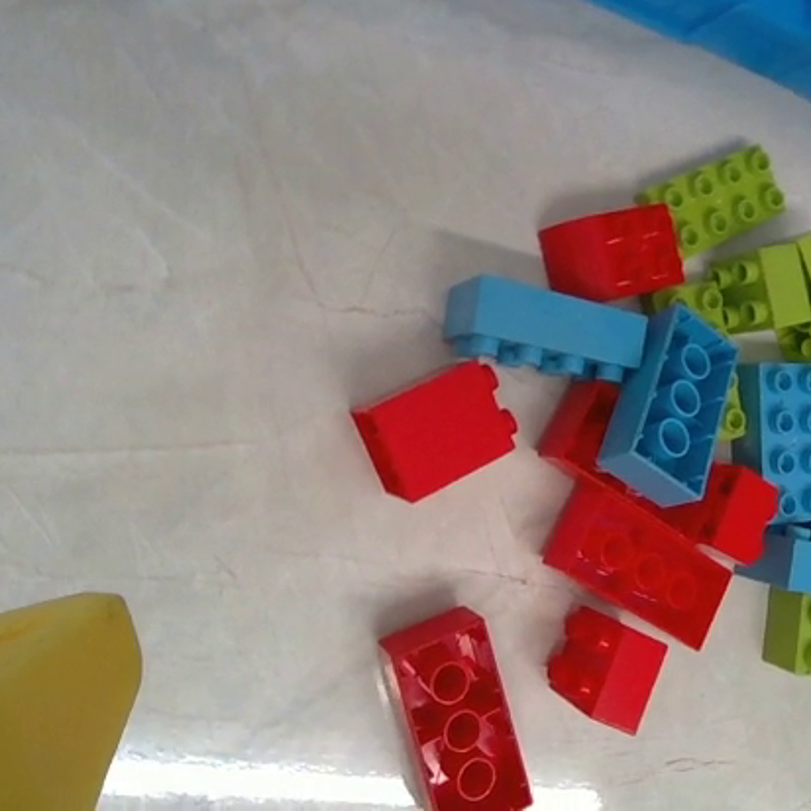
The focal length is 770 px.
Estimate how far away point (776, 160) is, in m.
0.341
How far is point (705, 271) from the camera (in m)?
0.320
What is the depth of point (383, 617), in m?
0.256
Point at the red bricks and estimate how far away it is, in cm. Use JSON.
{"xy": [462, 707], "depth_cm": 24.5}
